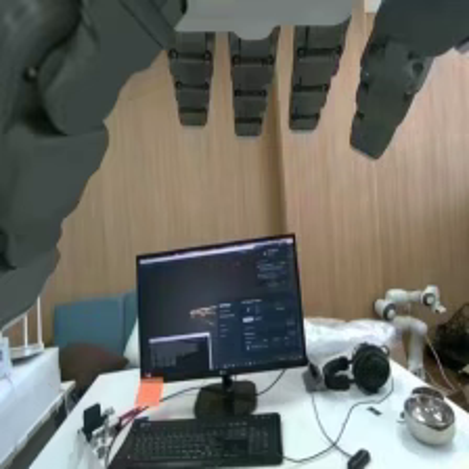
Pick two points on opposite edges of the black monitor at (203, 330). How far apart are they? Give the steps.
Physical span ~ 53.7 cm
Opposite edges: (140, 337), (302, 320)
Span in pixels = sqrt((302 - 140)**2 + (337 - 320)**2) = 163 px
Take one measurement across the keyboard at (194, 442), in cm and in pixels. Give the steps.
Physical span ~ 43.5 cm
Opposite edges: (123, 444), (280, 440)
Span in pixels = sqrt((280 - 123)**2 + (444 - 440)**2) = 157 px
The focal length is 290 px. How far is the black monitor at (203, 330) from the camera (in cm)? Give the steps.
Depth = focal length * physical span / span in pixels = 290 * 53.7 / 163 = 95.5 cm
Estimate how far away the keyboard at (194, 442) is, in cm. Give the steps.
Depth = focal length * physical span / span in pixels = 290 * 43.5 / 157 = 80.4 cm
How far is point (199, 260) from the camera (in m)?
0.968
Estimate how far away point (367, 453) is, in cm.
67.4
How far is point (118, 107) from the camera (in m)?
2.612
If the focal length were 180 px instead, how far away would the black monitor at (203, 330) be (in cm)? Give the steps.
Depth = focal length * physical span / span in pixels = 180 * 53.7 / 163 = 59.3 cm
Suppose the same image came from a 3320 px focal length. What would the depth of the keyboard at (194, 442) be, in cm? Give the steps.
Depth = focal length * physical span / span in pixels = 3320 * 43.5 / 157 = 919.9 cm
